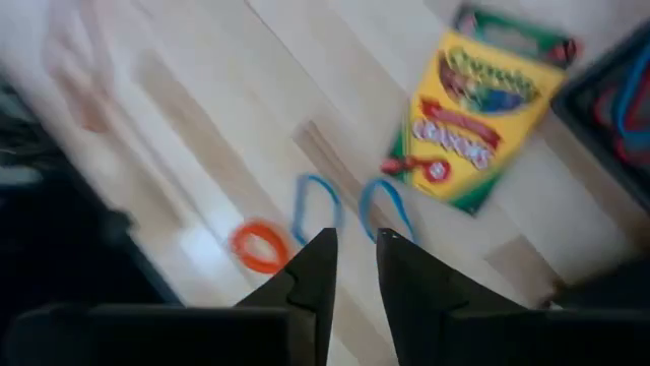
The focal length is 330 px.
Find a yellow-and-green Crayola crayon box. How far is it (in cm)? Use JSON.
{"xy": [502, 59], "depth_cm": 19.0}
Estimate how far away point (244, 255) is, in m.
0.311
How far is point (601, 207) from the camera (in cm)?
19.8
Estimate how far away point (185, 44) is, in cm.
28.0
